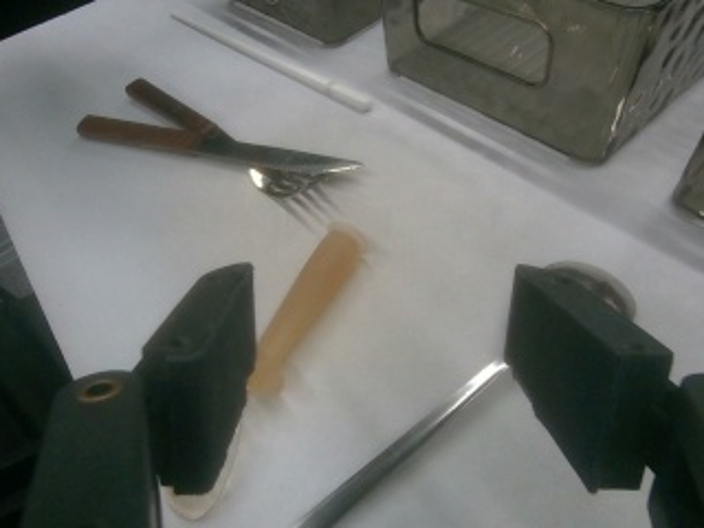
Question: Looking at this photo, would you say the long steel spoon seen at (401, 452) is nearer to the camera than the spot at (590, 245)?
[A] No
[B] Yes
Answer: B

